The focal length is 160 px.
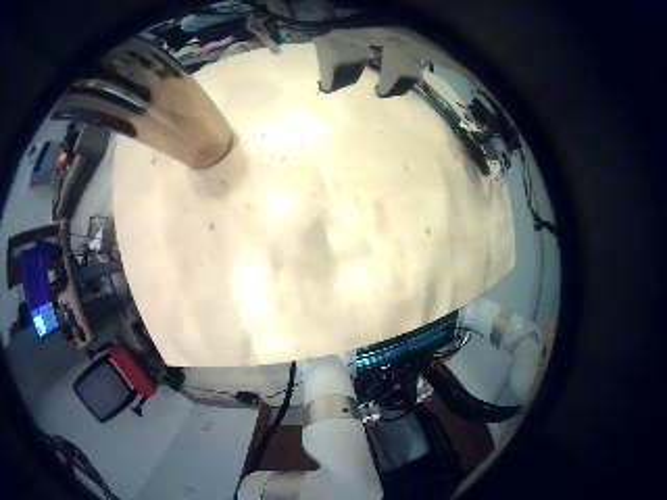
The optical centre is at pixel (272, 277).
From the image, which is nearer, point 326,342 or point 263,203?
point 263,203

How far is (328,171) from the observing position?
7.95 inches

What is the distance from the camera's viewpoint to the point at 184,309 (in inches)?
11.52

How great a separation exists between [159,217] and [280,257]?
0.837ft

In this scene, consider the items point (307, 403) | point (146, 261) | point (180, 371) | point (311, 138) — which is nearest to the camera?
point (311, 138)

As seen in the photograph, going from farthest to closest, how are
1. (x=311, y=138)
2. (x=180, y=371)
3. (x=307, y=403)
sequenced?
1. (x=180, y=371)
2. (x=307, y=403)
3. (x=311, y=138)

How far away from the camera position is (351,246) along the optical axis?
0.733 ft

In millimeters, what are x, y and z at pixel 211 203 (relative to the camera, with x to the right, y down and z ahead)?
(-107, -126, 236)

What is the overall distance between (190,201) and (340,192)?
0.825ft

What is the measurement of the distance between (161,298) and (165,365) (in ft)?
4.745

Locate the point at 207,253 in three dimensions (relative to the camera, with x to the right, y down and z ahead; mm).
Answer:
(-118, -43, 257)

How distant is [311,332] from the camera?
26.5 cm

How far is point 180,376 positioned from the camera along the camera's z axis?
4.190ft

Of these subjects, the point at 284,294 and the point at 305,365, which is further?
the point at 305,365

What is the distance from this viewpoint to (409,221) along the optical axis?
0.650ft

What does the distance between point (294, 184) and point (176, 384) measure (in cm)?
195.8

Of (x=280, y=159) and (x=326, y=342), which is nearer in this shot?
(x=280, y=159)

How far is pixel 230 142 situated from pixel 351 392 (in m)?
0.477

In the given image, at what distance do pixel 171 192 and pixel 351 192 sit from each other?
1.036 feet

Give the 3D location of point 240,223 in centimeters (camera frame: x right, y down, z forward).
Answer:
(-5.5, -8.6, 23.8)

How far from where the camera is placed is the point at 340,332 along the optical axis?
0.257 m

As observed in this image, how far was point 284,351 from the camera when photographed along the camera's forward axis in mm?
282

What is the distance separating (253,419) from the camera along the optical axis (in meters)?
1.139
